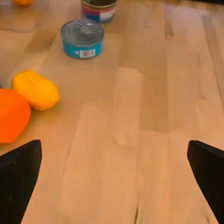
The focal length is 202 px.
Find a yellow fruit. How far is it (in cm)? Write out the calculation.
Position in the image: (36, 90)
Edge pixels: (19, 73), (53, 105)
Size in pixels = √((53 - 19)² + (105 - 73)²) = 47 px
True size ≈ 7.5 cm
Distance from the camera = focal length × true size / size in pixels = 202 × 7.5 / 47 = 32.2 cm
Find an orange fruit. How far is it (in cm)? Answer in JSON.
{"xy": [2, 115], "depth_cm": 26.1}
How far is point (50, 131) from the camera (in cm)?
30.3
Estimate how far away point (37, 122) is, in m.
0.311
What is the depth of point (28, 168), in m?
0.090
